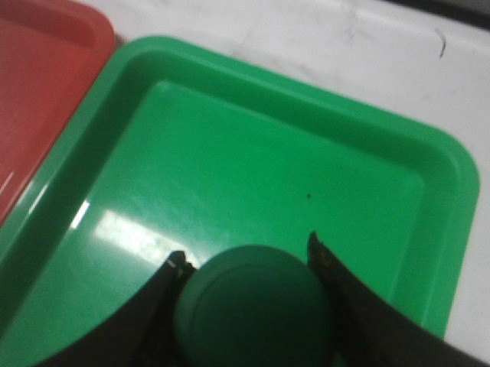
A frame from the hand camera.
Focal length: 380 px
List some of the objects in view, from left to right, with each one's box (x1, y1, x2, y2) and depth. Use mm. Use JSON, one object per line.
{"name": "green plastic tray", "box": [0, 37, 478, 367], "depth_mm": 278}
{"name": "red plastic tray", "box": [0, 0, 114, 224], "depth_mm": 304}

